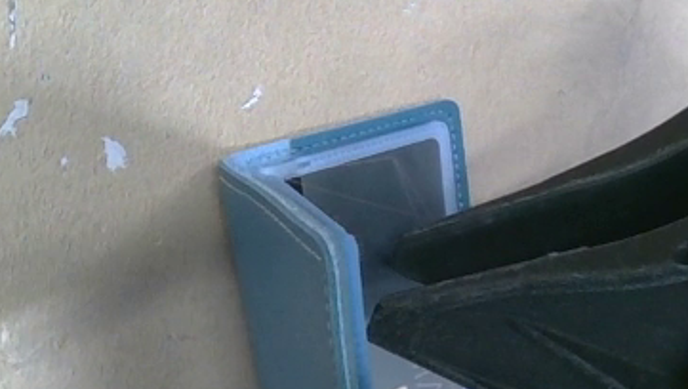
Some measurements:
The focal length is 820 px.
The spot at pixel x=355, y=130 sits 22.3 cm from the camera.
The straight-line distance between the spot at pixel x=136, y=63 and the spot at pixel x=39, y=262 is 4.8 cm.
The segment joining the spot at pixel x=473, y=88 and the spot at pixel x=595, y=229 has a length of 6.7 cm.
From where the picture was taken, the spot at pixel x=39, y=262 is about 17.9 cm away.
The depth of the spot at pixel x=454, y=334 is 18.9 cm.
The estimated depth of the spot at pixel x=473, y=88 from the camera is 25.0 cm.
